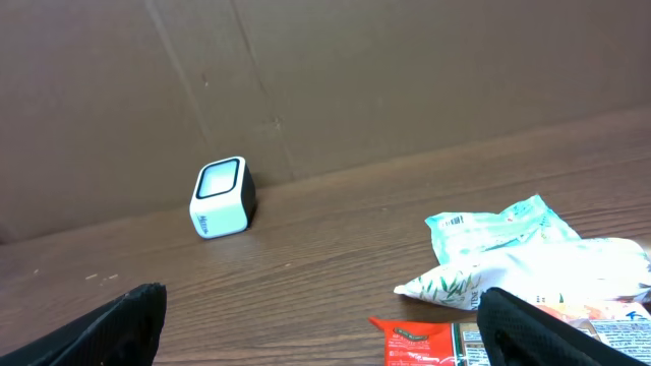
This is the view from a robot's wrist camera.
closest between pixel (481, 39) and pixel (644, 223) = pixel (644, 223)
viewer distance to pixel (109, 241) = 65.2 cm
pixel (202, 302)/pixel (369, 302) closer to camera = pixel (369, 302)
